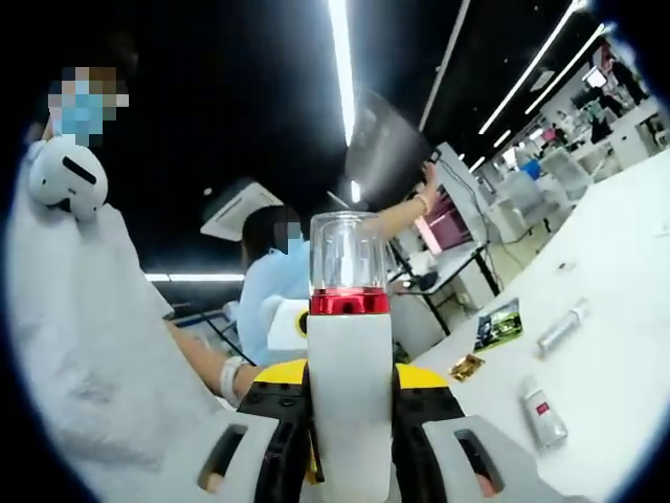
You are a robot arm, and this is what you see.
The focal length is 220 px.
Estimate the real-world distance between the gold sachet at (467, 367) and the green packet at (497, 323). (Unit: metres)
About 0.134 metres

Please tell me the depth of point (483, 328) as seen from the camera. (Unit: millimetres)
About 433 millimetres

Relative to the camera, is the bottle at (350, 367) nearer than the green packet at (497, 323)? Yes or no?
Yes

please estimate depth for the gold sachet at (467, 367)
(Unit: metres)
About 0.350 metres

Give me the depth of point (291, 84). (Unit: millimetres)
About 1512 millimetres

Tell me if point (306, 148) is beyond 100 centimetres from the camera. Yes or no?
Yes

